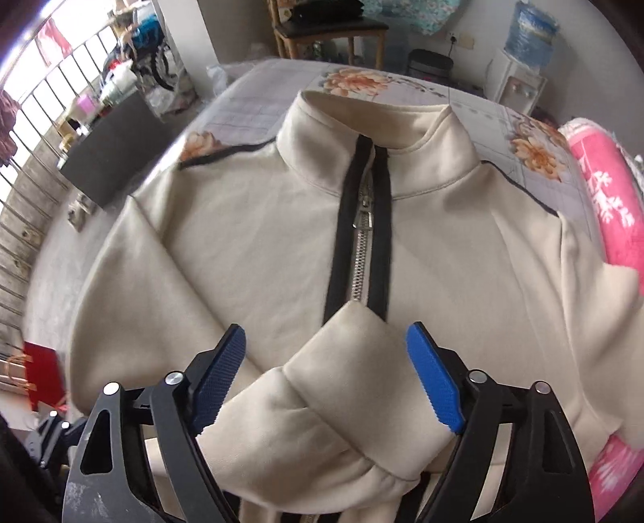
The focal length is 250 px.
Question: Is the spot at [510, 320] more remote from the camera than the spot at [424, 339]? Yes or no?
Answer: yes

Question: depth check: the spot at [455, 345] vs the spot at [393, 111], which is farther
Answer: spot at [393, 111]

Question: Estimate depth: the spot at [391, 292]. Answer in centimeters. Number only.
Answer: 16.4

Question: How much distance lies between the spot at [393, 111] and the spot at [455, 345], point to point in centimeters? Number only.
Answer: 21.6

